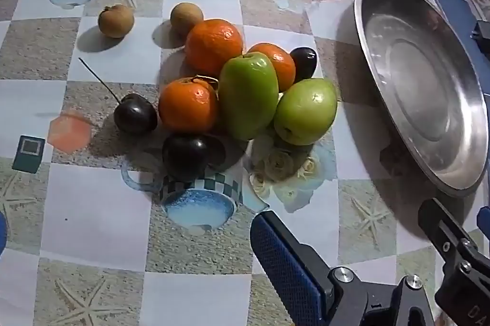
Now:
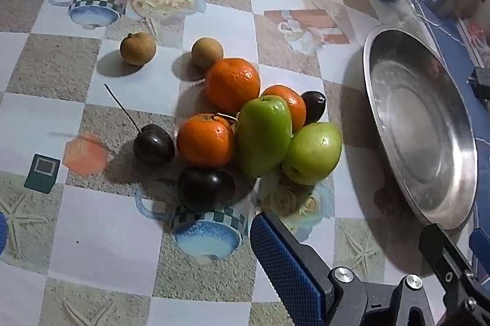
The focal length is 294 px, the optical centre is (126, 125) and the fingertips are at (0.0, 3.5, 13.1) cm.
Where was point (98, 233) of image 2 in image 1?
[86, 209]
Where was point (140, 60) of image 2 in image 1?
[120, 32]
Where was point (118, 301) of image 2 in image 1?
[111, 278]
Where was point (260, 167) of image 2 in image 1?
[248, 129]
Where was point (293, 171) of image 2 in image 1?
[285, 131]
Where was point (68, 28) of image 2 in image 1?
[48, 10]
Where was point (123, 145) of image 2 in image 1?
[106, 118]
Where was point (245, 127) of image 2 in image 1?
[226, 87]
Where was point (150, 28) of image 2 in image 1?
[128, 1]
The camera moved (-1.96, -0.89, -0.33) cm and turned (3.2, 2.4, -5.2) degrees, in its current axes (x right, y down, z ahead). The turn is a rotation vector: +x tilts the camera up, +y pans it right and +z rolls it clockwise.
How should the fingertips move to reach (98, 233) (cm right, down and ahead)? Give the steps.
Same point in image 1: (86, 209)
Lens distortion: small
Without the rotation = (86, 209) rotated by (-3.2, -2.4, 5.2) degrees = (64, 223)
Shift in x = 64 - 98 = -34 px
Pixels from centre = 64 - 126 = -62 px
Depth = (focal length × move right - pixels from centre × move ahead) / shift = (294 × (-1.96) - (-62) × (-0.33)) / (-34) = (-576.24 - 20.46) / (-34) = -596.7 / (-34) = 17.6 cm
Right of the camera ≈ -1.7 cm
Down from the camera ≈ 6.8 cm
From the fingertips = (right, down, depth) - fingertips = (-1.7, 6.8, 17.6) - (0.0, 3.5, 13.1) = (-1.7, 3.3, 4.5) cm
Between the fingers? no
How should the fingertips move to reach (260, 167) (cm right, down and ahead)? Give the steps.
Same point in image 1: (248, 129)
Lens distortion: too large to triangulate
Depth by eye ≈ 16.8 cm
Right of the camera ≈ 8.3 cm
Down from the camera ≈ 2.6 cm
From the fingertips = (right, down, depth) - fingertips = (8.3, 2.6, 16.8) - (0.0, 3.5, 13.1) = (8.3, -0.9, 3.7) cm
Between the fingers? no
